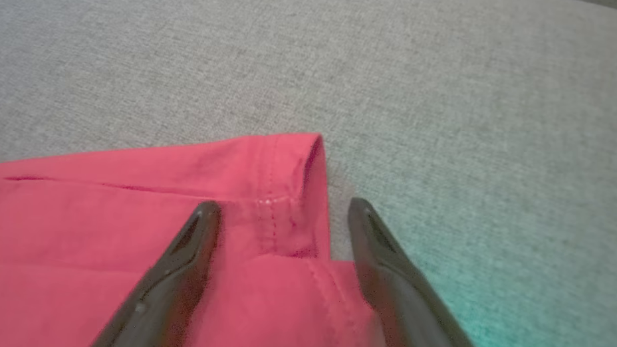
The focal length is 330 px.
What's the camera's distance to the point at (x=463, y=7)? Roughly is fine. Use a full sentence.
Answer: From where the picture was taken, the point at (x=463, y=7) is about 0.15 m away.
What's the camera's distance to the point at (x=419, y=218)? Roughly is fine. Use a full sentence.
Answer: From where the picture was taken, the point at (x=419, y=218) is about 0.10 m away.
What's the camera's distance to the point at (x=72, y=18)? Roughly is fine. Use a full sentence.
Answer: From where the picture was taken, the point at (x=72, y=18) is about 0.15 m away.
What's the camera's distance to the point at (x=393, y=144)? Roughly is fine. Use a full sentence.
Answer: From where the picture was taken, the point at (x=393, y=144) is about 0.11 m away.
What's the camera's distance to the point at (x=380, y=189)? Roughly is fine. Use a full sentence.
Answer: From where the picture was taken, the point at (x=380, y=189) is about 0.10 m away.
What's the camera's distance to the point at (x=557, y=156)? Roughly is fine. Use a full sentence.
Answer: From where the picture was taken, the point at (x=557, y=156) is about 0.11 m away.
